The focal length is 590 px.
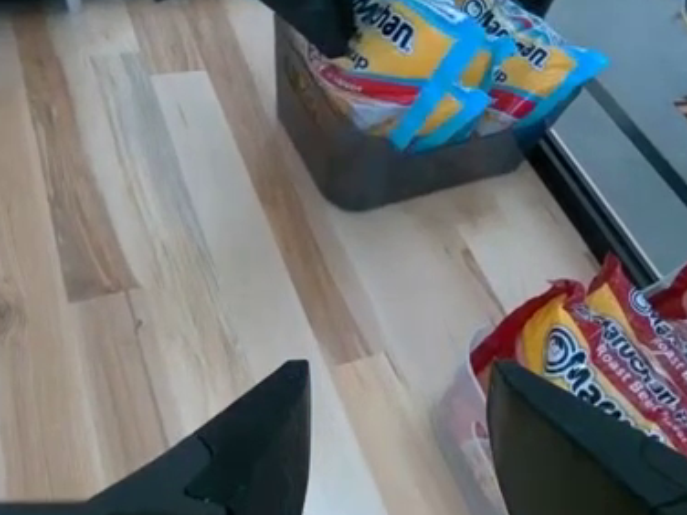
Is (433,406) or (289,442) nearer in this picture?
(289,442)

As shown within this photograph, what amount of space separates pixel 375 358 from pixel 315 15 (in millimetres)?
201

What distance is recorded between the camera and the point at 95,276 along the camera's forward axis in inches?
14.11

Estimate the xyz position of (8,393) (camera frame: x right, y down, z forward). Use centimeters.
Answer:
(-17.8, 7.2, 30.8)

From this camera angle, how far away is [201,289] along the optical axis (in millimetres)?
367

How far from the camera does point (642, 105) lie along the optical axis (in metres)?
2.078

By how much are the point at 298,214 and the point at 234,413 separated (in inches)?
13.43

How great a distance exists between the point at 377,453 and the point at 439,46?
0.238 metres

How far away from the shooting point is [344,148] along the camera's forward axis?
0.371m

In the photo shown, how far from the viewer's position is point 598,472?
66 millimetres

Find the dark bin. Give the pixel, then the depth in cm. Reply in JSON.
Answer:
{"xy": [391, 161], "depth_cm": 38.6}

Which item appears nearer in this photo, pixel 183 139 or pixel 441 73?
pixel 441 73

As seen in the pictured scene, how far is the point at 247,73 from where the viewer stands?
0.491m

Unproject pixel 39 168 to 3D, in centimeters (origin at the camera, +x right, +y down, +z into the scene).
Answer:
(-20.3, -5.9, 39.7)

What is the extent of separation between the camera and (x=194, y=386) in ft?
1.084

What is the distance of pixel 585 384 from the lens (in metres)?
0.263

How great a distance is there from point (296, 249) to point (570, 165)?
234 mm

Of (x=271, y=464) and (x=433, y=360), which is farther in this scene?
(x=433, y=360)
